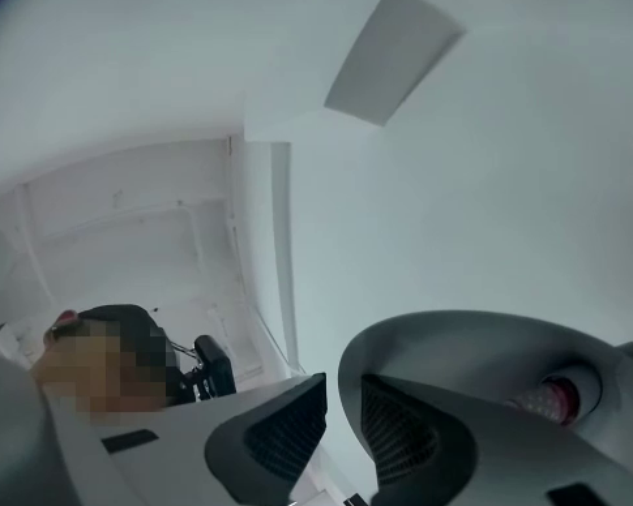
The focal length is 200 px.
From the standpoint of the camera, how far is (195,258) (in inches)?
60.64

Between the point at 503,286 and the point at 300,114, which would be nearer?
the point at 503,286

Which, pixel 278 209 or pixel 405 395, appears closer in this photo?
pixel 405 395

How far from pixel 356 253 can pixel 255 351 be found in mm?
2394

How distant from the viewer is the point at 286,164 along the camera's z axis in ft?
2.317

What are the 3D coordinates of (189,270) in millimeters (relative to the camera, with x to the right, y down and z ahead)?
(-1061, 125, 1543)

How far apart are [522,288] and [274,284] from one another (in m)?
0.895

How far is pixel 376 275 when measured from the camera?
0.415 m

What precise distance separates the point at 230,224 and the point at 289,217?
967mm

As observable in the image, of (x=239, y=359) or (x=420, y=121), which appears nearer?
(x=420, y=121)

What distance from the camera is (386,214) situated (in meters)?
0.364

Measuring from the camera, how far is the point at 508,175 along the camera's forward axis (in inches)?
6.81

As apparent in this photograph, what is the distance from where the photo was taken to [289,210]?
767 mm

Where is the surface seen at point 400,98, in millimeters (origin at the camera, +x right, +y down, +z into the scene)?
(127, -262, 270)

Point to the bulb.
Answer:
(554,398)

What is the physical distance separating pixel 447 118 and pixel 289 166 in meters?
0.569

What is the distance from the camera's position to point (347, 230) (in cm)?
47.9

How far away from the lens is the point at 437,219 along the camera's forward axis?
0.274 meters
